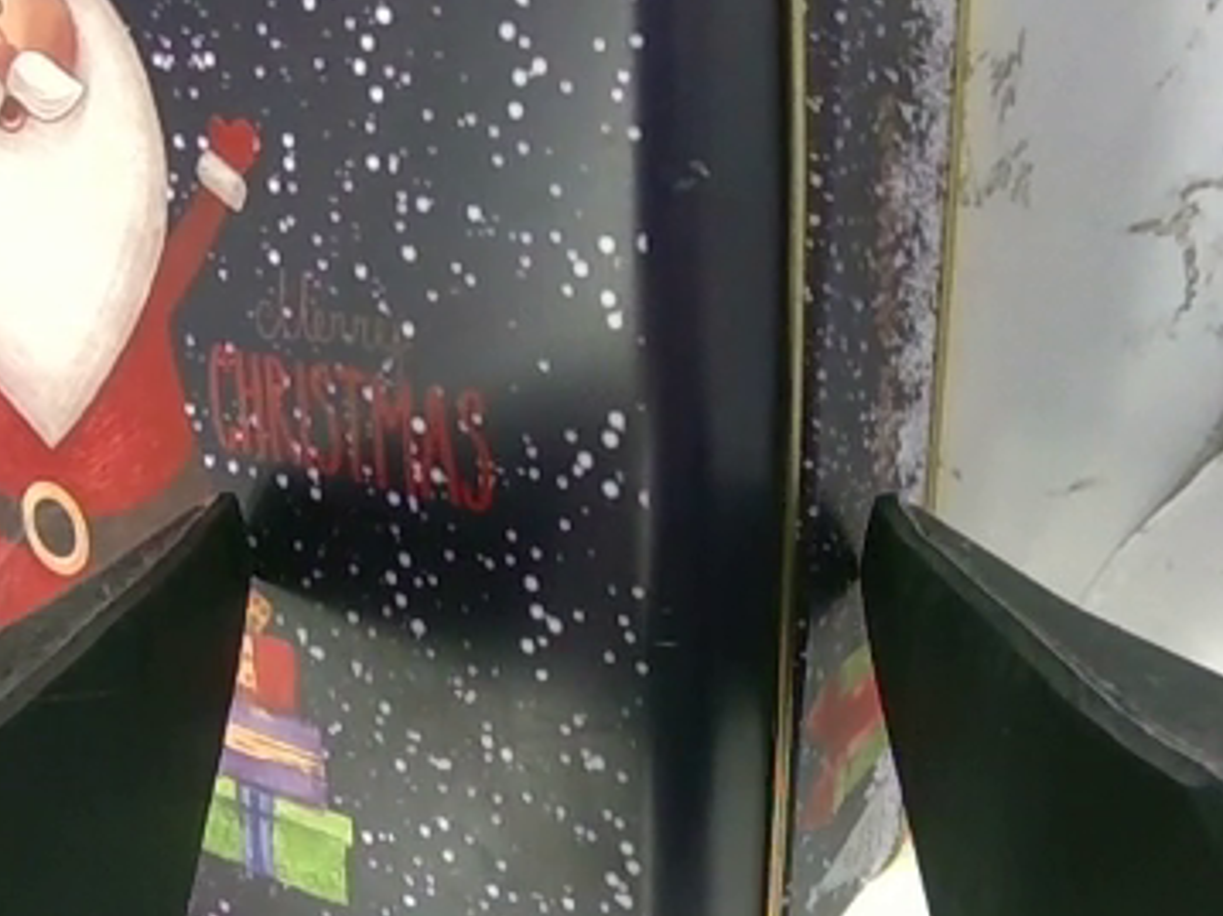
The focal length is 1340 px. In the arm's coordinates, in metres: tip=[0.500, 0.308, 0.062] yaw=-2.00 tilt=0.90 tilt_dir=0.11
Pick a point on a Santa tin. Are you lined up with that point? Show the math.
Santa tin: at (343, 52)
Going straight down, the gripper lands at: (550, 541)
Error right in the picture ≈ -0.008 m
Error up in the picture ≈ 0.052 m
Picture right, in the arm's axes = (cos(yaw), sin(yaw)) = (cos(-2.00), sin(-2.00)) = (-0.416, -0.909)
Picture up, in the arm's axes = (-sin(yaw), cos(yaw)) = (0.909, -0.416)
Move = error right × picture right + error up × picture up = -0.008 × (-0.416, -0.909) + 0.052 × (0.909, -0.416) = (0.051, -0.014) m
Target = tip + move = (0.500, 0.308) + (0.051, -0.014) = (0.551, 0.294) m
Length of the move = √(0.051² + (-0.014)²) = 0.053 m
Lined up (within 0.02 m)? 0.053 ≥ 0.02, so no
